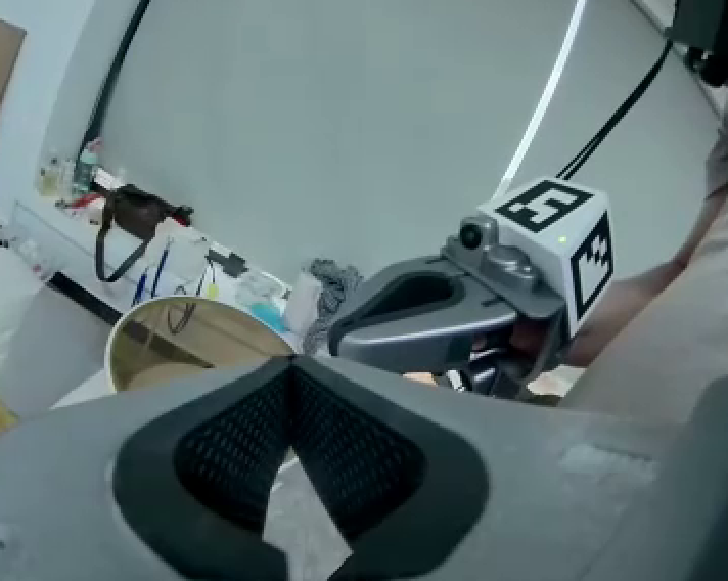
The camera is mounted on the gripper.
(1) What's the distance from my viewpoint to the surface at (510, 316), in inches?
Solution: 6.9 in
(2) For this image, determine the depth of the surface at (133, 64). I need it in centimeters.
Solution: 85.8 cm
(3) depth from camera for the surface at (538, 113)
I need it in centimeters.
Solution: 113.6 cm
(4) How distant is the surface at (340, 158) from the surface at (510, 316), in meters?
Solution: 1.103 m
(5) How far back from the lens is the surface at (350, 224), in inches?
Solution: 48.8 in
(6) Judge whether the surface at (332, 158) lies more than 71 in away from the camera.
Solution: no
